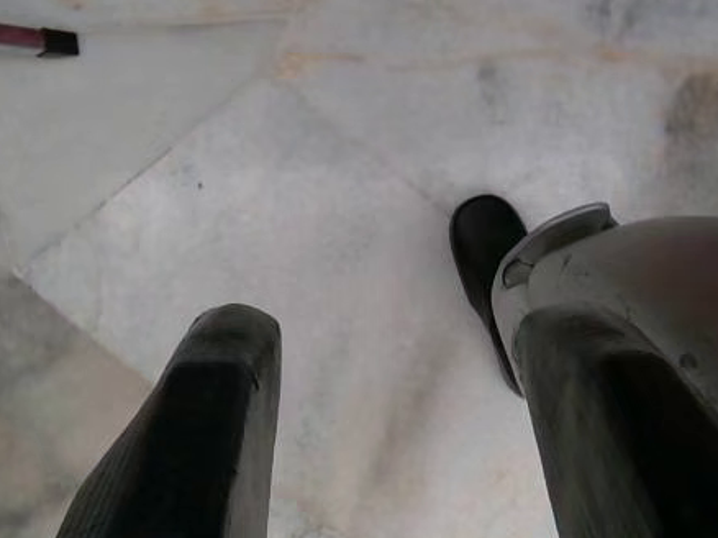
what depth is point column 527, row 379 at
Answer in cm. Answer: 10.0 cm
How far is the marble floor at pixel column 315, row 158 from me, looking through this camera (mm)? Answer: 637 mm
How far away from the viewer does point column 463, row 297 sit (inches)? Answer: 25.0 in
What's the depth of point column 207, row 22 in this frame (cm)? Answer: 63.3 cm
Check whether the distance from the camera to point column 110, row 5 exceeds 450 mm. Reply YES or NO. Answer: YES
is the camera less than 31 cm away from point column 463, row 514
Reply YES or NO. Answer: NO
